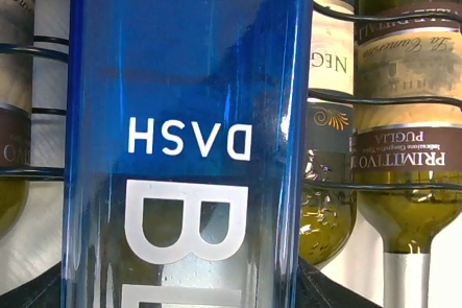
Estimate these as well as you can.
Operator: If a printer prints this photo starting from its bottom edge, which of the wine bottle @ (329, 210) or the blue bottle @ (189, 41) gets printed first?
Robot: the wine bottle
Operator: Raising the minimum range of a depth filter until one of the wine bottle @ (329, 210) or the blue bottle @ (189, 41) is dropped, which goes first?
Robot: the blue bottle
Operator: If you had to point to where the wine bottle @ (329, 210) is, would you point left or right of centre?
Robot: right
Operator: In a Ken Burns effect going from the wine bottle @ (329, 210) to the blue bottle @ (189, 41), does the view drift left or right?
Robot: left
